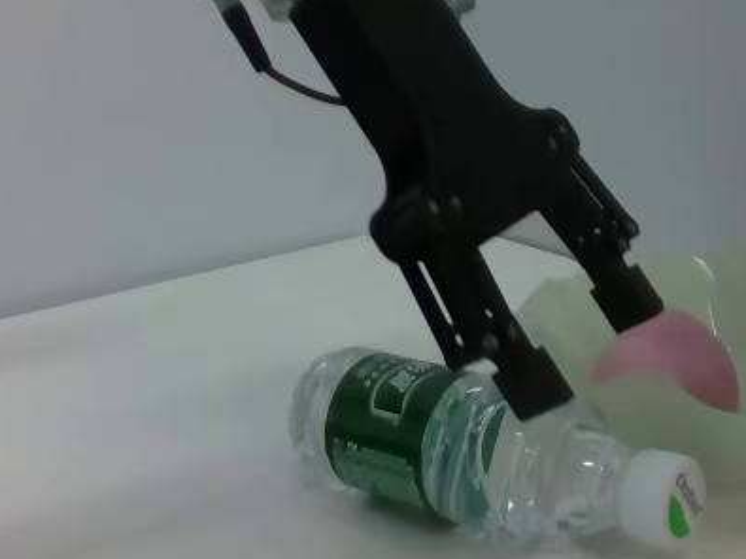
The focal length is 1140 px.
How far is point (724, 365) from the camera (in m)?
0.509
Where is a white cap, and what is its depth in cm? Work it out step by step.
Pixel: (663, 491)
Edges: (652, 544), (672, 454)
Span in the image = √((672 - 652)² + (544 - 454)²) = 92 px
True span ≈ 3.2 cm
Distance = focal length × true span / span in the image = 1140 × 3.2 / 92 = 39.7 cm
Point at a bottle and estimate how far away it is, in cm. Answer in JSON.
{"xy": [423, 435], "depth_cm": 43.9}
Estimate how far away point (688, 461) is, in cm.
40.1
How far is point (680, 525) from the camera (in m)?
0.396
